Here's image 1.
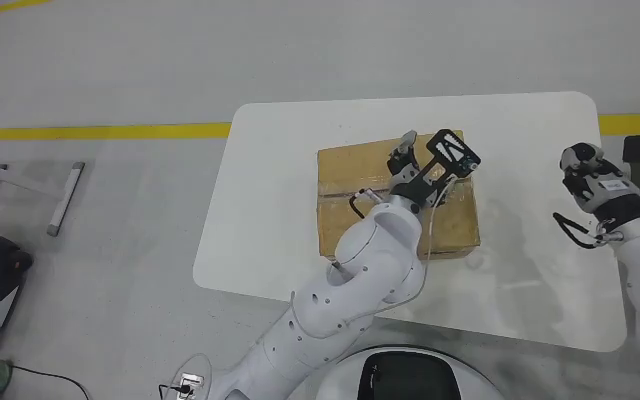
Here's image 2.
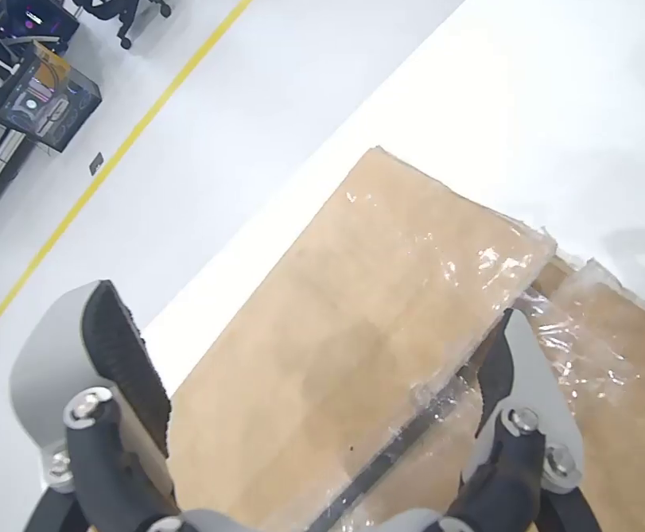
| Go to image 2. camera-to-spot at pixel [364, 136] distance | 0.44 metres |
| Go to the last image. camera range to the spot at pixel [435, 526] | 0.06 metres |
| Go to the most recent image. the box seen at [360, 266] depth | 0.20 metres |
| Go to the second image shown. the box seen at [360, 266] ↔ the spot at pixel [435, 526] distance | 0.14 metres |
